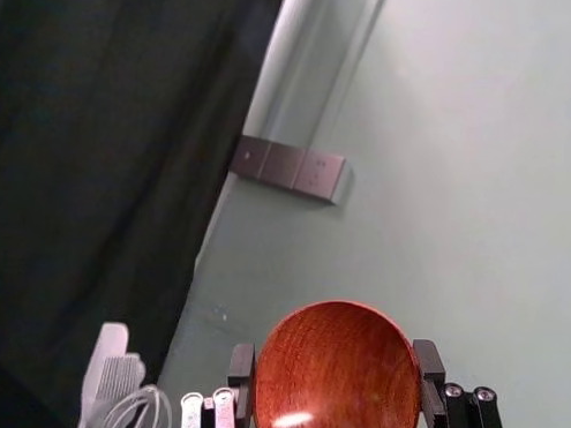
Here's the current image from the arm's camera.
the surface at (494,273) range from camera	0.717 meters
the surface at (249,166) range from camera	0.961 meters
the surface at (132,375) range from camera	0.346 meters
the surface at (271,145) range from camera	0.943 meters
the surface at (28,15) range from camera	0.732 meters
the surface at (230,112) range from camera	1.000 meters
